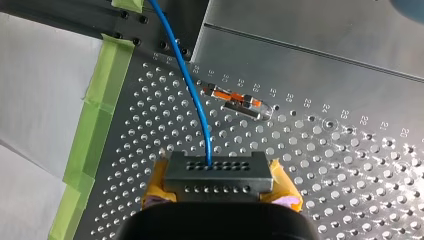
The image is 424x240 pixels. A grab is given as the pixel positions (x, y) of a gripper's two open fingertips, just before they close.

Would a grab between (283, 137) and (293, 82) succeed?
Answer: No

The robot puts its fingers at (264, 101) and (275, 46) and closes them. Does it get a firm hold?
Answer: No

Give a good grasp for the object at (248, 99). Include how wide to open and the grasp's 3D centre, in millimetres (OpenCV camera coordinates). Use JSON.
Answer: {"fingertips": [[235, 121], [246, 82]], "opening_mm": 30, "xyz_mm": [20, -19, 220]}

